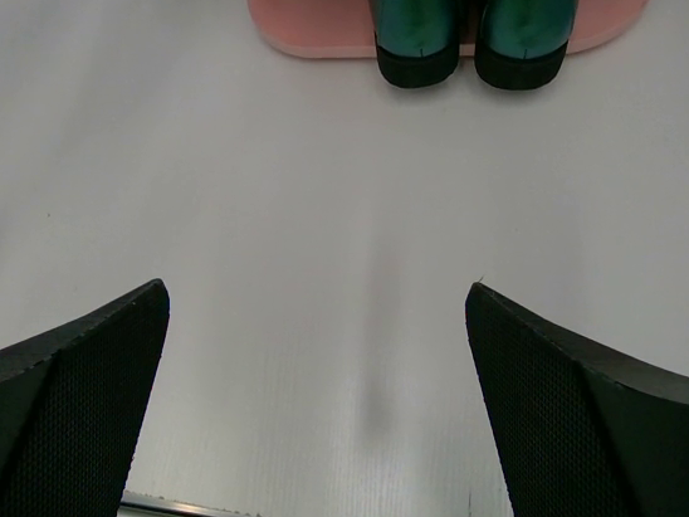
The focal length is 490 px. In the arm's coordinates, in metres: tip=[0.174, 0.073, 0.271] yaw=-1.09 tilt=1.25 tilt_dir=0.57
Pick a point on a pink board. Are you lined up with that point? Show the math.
Pink board: pixel (314, 15)
Going straight down, the gripper lands at: (396, 374)
Offset right in the image ≈ -0.065 m
Offset up in the image ≈ 0.349 m
Image right, in the arm's axes = (cos(yaw), sin(yaw)) = (cos(-1.09), sin(-1.09)) = (0.462, -0.887)
Image up, in the arm's axes = (-sin(yaw), cos(yaw)) = (0.887, 0.462)
Move = offset right × image right + offset up × image up = -0.065 × (0.462, -0.887) + 0.349 × (0.887, 0.462) = (0.280, 0.219) m
Goal = tip + move = (0.174, 0.073) + (0.280, 0.219) = (0.454, 0.292) m
Distance to move = √(0.280² + 0.219²) = 0.355 m
Lined up (within 0.02 m)? 0.355 ≥ 0.02, so no
